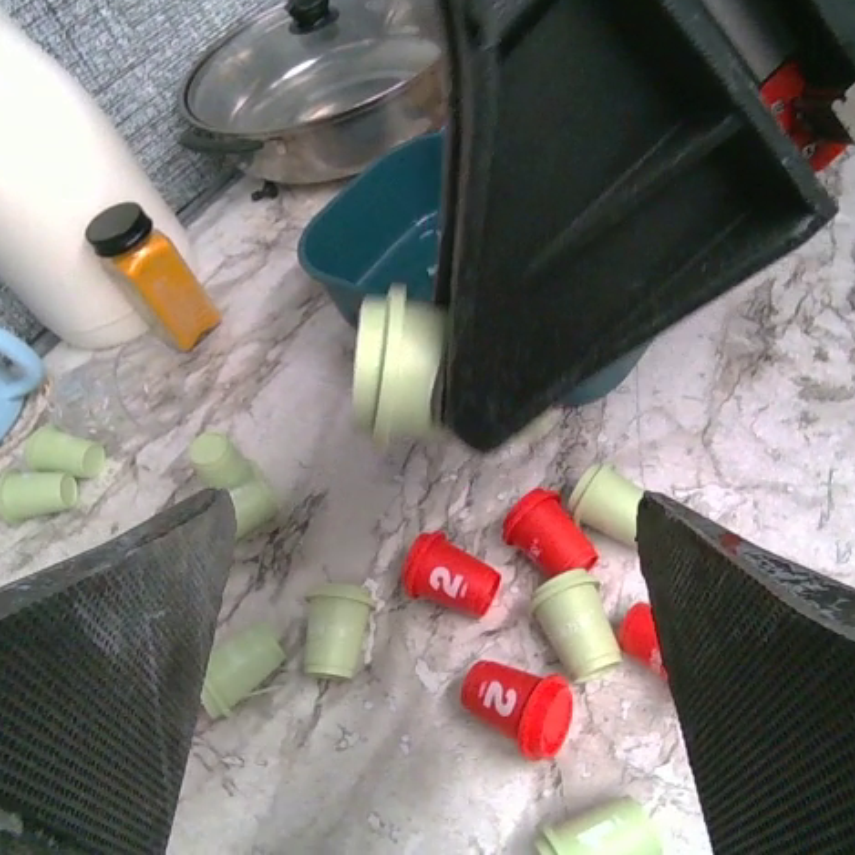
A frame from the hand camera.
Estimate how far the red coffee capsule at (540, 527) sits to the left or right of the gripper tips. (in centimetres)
5.4 cm to the right.
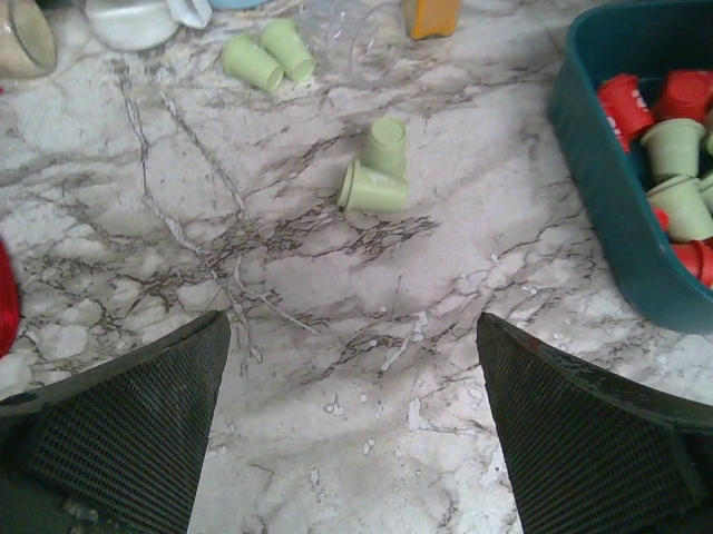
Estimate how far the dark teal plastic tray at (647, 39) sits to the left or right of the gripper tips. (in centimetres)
23.5 cm to the right.
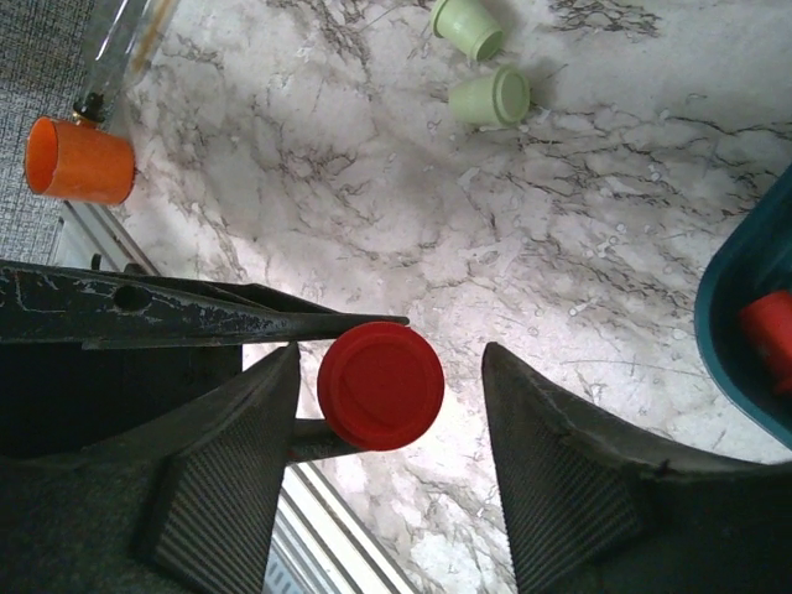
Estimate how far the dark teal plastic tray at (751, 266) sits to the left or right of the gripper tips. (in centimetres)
17.5 cm to the right.
